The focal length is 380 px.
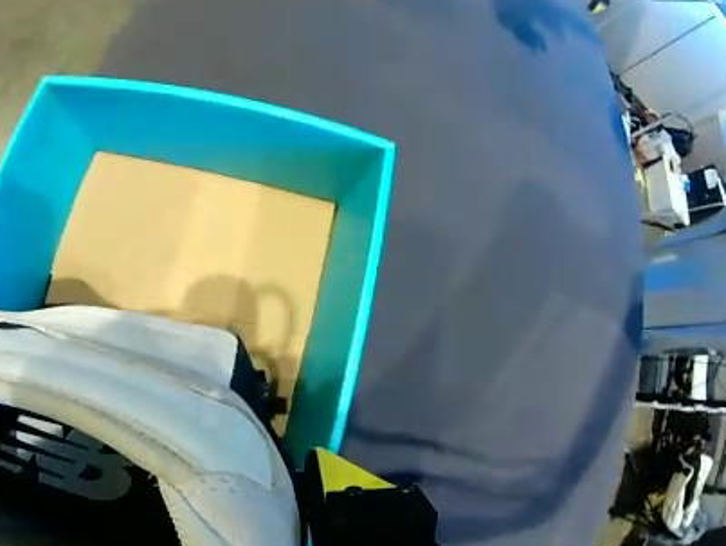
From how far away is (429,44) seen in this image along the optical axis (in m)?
0.523

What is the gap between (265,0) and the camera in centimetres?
44.3

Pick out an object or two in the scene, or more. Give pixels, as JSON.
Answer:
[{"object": "white shoe", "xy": [38, 404]}]

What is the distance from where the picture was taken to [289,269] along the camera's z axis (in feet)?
1.252

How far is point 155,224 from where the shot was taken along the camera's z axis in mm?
341

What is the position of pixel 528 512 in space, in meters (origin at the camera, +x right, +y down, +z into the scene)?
(0.271, 0.345, 0.454)

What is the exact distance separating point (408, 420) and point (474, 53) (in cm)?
57.8

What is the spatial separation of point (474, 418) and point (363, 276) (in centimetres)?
28.3

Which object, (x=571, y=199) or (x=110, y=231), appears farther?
(x=571, y=199)

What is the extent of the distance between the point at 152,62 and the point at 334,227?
31.6 cm

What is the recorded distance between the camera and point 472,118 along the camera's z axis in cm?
51.7

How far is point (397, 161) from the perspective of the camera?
17.93 inches

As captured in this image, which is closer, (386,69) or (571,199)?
(386,69)

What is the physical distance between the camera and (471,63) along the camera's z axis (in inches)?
21.49

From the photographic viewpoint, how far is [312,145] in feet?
0.978

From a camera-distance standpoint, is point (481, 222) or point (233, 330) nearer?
point (233, 330)

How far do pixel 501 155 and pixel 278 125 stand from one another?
372 mm

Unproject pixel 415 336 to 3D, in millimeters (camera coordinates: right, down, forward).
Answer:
(60, 70, 424)
